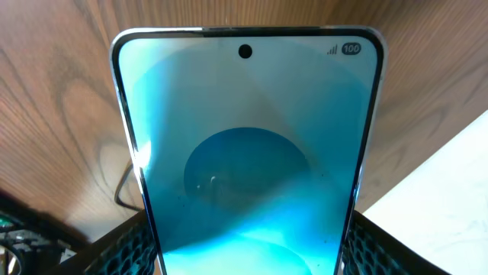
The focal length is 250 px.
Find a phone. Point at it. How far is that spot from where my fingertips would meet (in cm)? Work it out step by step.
Where the fingertips would meet: pixel (243, 225), depth ≈ 9.5 cm
Phone: pixel (248, 100), depth ≈ 7.0 cm
Forward = object depth − fingertip depth = 7.0 − 9.5 = -2.5 cm
Right of the fingertips ≈ 0.2 cm
Down from the fingertips ≈ -4.4 cm
Distance = √(forward² + right² + down²) = √((-2.5)² + 0.2² + (-4.4)²) = 5.1 cm
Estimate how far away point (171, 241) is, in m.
0.092
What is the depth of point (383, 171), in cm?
53.5
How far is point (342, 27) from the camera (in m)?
0.062
